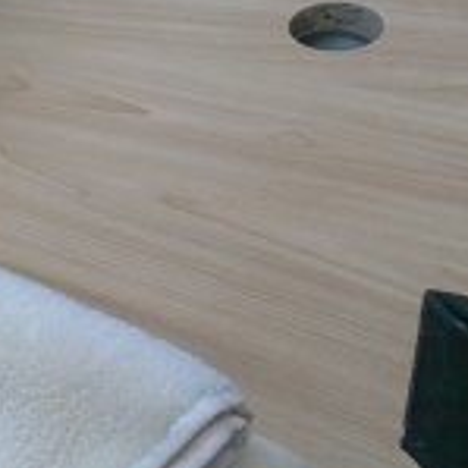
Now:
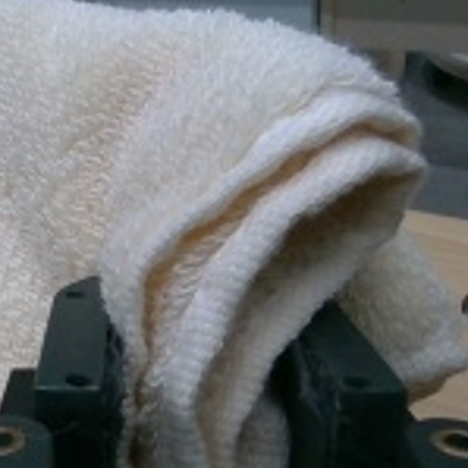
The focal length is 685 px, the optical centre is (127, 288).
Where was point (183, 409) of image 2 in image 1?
out of view
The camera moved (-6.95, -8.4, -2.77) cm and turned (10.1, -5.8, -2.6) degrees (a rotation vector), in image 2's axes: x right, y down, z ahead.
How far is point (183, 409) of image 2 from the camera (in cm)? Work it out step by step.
In image 1: out of view, so can't triangulate
Depth ≈ 7.5 cm
